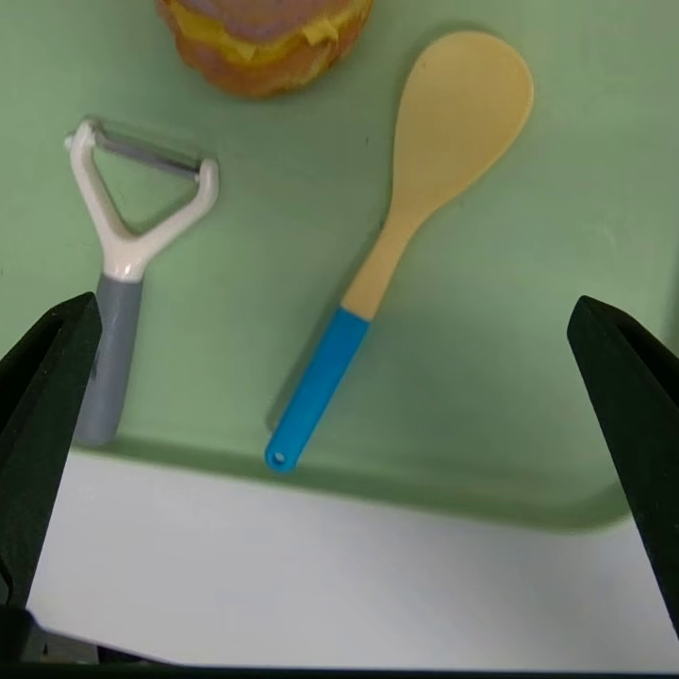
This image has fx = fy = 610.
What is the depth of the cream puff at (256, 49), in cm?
20.2
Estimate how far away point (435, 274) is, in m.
0.234
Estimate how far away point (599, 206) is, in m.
0.210
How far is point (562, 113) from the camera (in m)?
0.205
